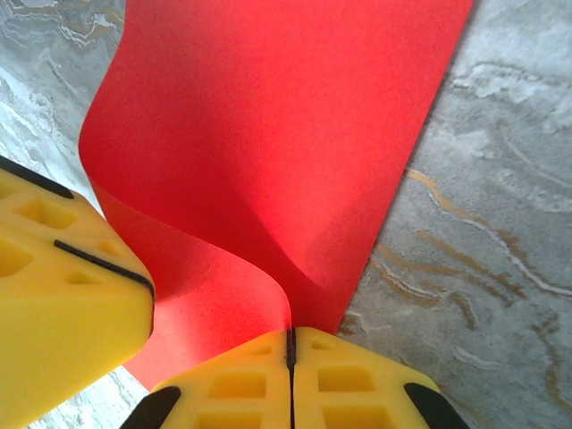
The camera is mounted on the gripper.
1. How far apart are the point at 365,108 and the point at 288,189 in real space, point to point?
Between the point at 365,108 and the point at 288,189, the distance is 1.0 in.
2. How far apart are the point at 203,175 and the point at 211,113 in real space, point to point?
Between the point at 203,175 and the point at 211,113, the distance is 0.7 in.
3. How far apart are the point at 326,46 and the point at 184,135 in real space, point to point?
Between the point at 326,46 and the point at 184,135, the distance is 1.9 in.
